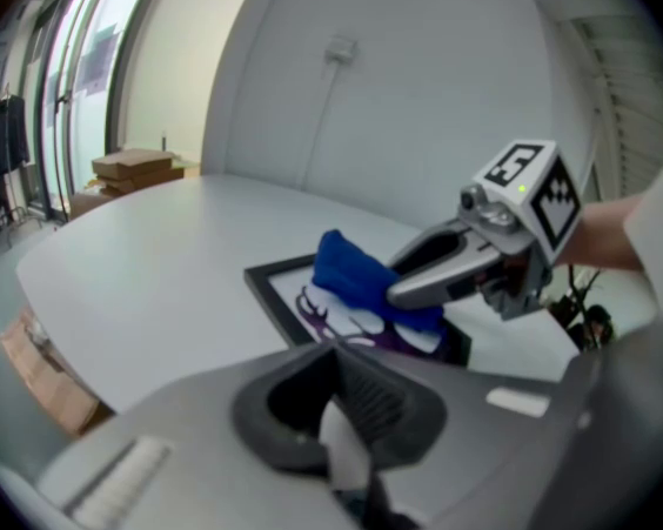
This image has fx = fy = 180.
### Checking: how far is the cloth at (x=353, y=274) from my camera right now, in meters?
0.151

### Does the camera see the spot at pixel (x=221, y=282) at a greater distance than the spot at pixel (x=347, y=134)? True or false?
false

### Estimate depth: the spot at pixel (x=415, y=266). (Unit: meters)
0.182

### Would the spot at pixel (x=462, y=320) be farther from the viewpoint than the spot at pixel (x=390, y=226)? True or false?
false

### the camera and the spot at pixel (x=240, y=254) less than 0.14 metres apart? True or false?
false

